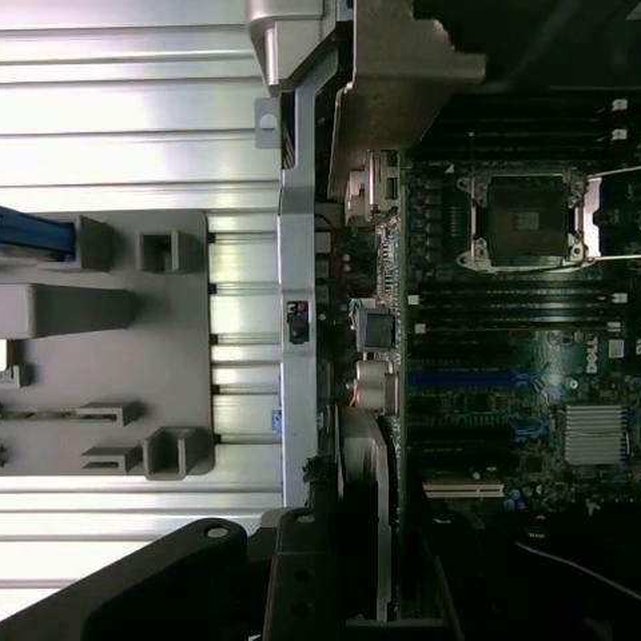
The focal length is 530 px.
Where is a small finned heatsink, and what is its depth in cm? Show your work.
Position in the image: (596, 434)
Edges: (594, 405), (594, 465)
Size in the image = 465 - 405 = 60 px
True size ~ 4.5 cm
Depth = focal length * true size / size in the image = 530 * 4.5 / 60 = 39.8 cm
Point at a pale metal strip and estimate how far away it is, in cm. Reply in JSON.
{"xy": [383, 534], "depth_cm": 11.8}
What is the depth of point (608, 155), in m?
0.378
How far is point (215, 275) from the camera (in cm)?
41.0
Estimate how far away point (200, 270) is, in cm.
40.6
